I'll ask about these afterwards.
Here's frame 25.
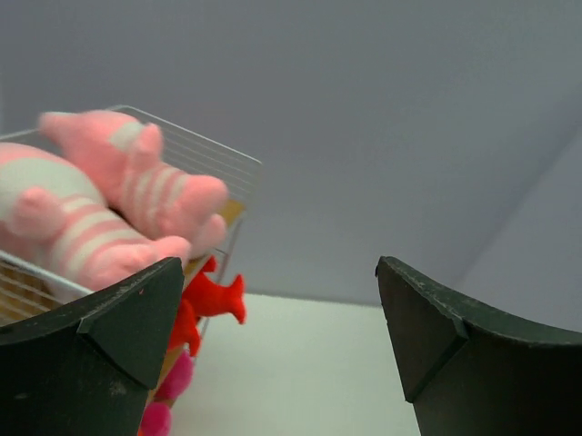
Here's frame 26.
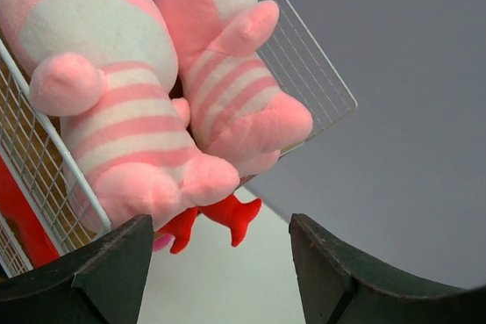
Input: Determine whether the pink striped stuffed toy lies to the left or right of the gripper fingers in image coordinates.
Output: Left
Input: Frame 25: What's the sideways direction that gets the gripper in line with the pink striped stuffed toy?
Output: Left
